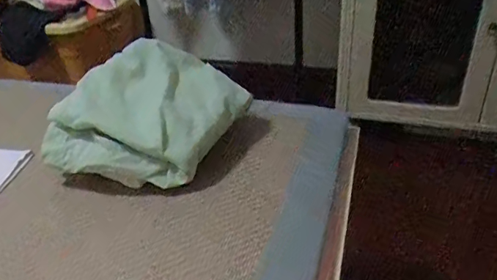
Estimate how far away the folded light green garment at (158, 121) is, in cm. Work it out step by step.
Edge pixels: (169, 44), (68, 173)
Physical size ≈ 22.5 cm
Size in the image = √((169 − 68)² + (173 − 44)²) = 164 px
Focal length ≈ 440 px
Depth = focal length × physical size / size in the image = 440 × 22.5 / 164 = 60.4 cm
